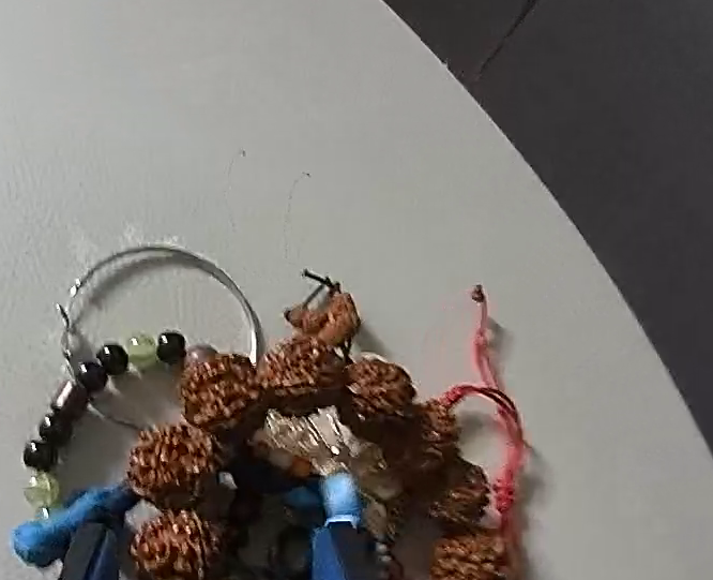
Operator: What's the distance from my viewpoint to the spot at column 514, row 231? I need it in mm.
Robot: 224
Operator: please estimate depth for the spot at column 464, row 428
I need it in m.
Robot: 0.181
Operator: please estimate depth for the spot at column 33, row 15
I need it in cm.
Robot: 19.1
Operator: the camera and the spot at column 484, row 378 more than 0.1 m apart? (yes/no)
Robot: yes
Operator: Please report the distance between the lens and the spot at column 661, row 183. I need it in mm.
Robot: 550
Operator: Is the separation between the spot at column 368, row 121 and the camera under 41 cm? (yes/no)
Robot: yes
